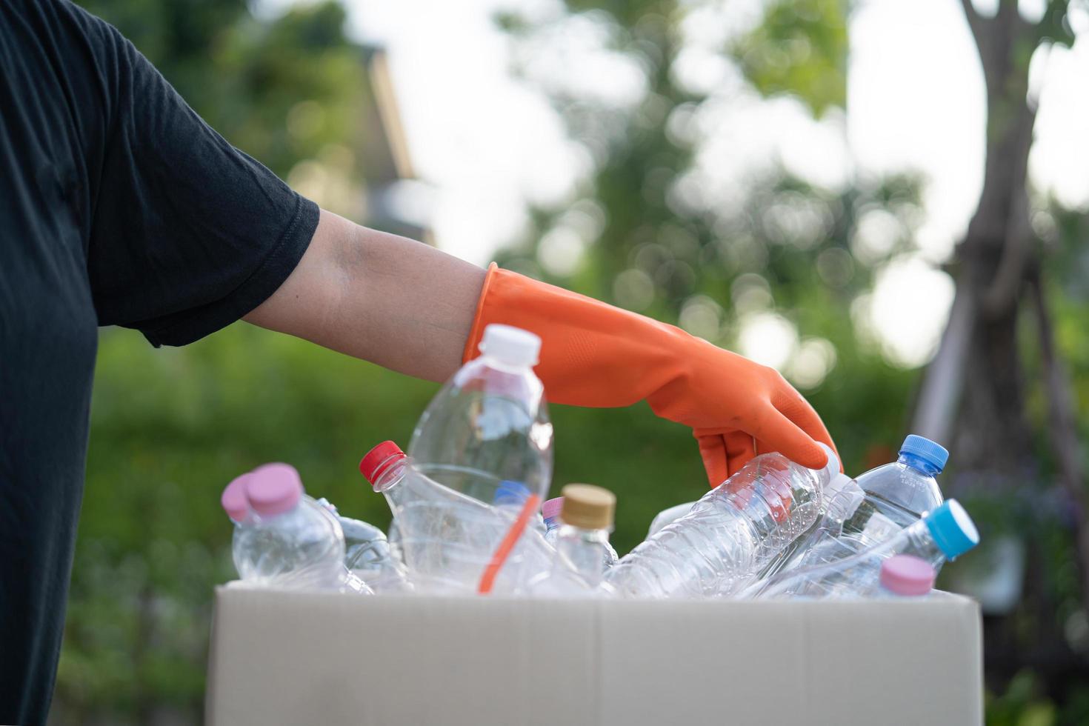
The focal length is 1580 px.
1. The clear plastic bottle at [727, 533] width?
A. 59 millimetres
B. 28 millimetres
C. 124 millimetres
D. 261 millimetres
A. 59 millimetres
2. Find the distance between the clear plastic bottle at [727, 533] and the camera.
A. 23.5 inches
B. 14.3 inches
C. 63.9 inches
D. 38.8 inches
D. 38.8 inches
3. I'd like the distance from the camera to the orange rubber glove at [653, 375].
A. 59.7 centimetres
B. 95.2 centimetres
B. 95.2 centimetres
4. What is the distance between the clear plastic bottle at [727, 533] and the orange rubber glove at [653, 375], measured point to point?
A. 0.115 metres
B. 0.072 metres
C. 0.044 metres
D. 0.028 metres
A. 0.115 metres
